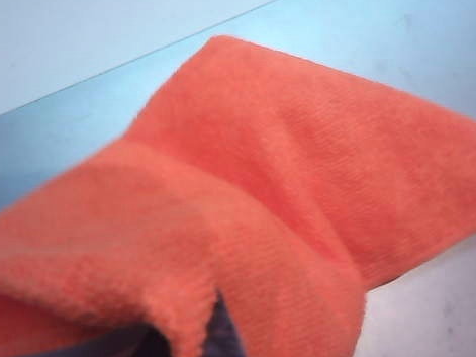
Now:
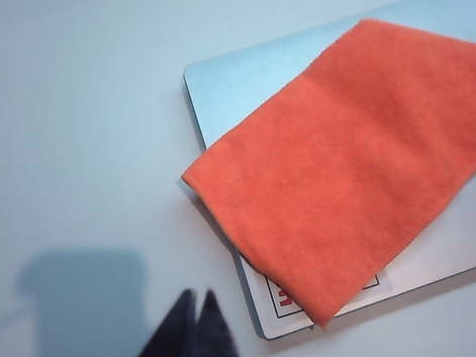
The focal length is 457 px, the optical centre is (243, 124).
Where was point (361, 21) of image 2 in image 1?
[212, 41]
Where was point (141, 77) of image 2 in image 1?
out of view
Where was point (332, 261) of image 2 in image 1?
out of view
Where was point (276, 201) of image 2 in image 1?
out of view
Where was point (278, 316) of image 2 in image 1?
out of view
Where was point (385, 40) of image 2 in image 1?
[247, 74]
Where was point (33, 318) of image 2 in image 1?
out of view
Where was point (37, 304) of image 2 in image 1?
out of view
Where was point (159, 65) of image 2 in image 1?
out of view
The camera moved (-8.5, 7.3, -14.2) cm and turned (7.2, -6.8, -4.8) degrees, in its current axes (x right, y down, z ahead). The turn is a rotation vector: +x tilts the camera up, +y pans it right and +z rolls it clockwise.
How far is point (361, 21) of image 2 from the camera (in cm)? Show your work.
In image 1: (212, 41)
Lens distortion: small
Corrected for the turn = (212, 41) rotated by (-7.2, 6.8, 4.8) degrees = (271, 99)
Disparity in x = 271 − 361 = -90 px
Pixels from centre = 271 − 243 = 28 px
Depth = (focal length × move right − pixels from centre × move ahead) ÷ disparity = (457 × (-8.5) − 28 × (-14.2)) ÷ (-90) = (-3884.5 − (-397.6)) ÷ (-90) = -3486.9 ÷ (-90) = 38.7 cm
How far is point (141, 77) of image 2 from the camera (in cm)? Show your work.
In image 1: out of view, so can't triangulate
Depth ≈ 42.4 cm
